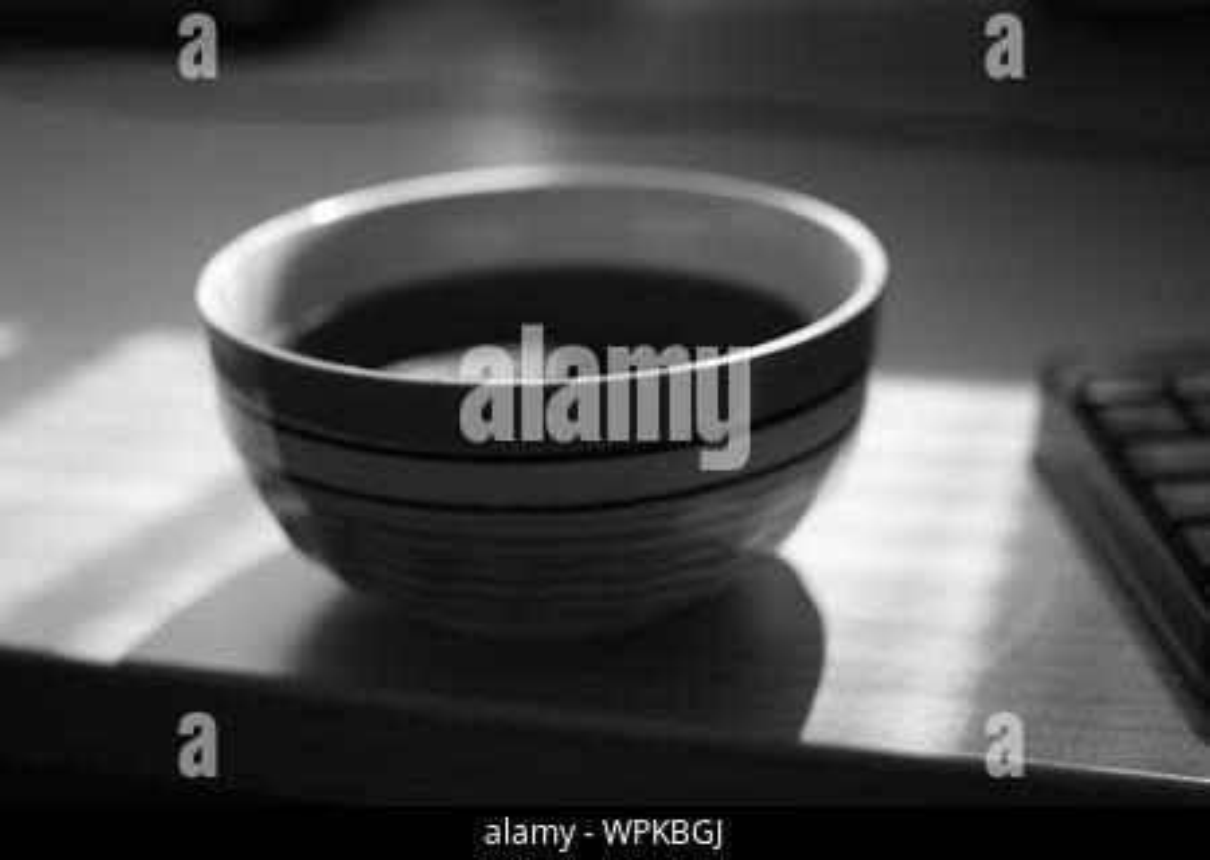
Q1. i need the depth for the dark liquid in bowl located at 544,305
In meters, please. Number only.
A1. 0.45

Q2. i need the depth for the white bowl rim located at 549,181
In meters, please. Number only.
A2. 0.46

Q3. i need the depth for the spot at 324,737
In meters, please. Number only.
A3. 0.40

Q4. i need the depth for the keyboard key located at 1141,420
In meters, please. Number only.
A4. 0.44

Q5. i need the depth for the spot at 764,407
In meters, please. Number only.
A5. 0.38

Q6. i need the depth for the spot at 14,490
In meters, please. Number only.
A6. 0.47

